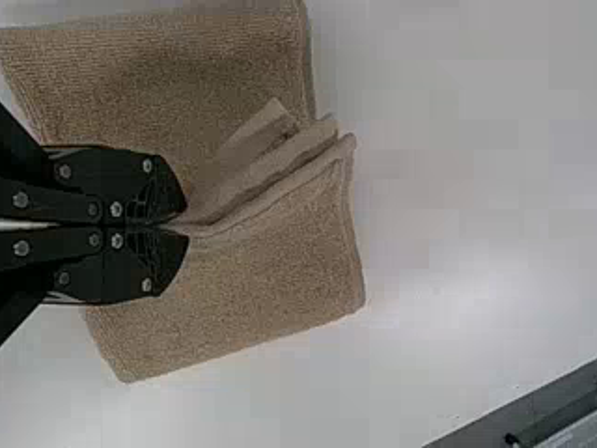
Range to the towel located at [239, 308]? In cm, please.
29.5 centimetres, roughly.
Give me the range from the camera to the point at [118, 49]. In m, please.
Maybe 0.243 metres.
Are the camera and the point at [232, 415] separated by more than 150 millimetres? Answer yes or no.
yes
